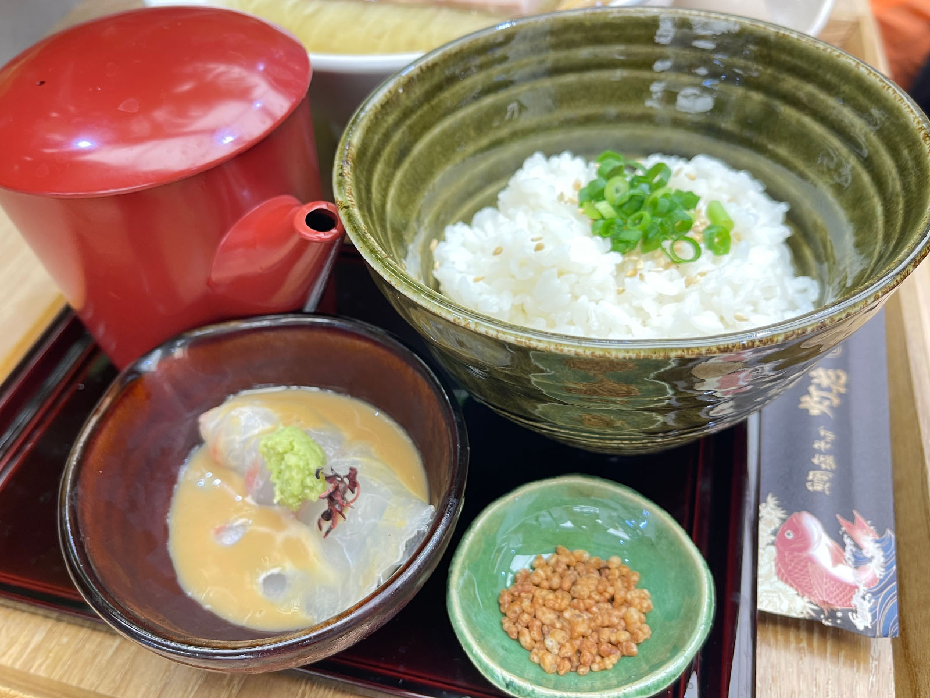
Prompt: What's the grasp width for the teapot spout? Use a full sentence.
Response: Side to side, the width of the teapot spout is about 3.5 cm.

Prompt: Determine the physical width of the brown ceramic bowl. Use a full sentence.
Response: The physical width of the brown ceramic bowl comes out to 11.7 cm.

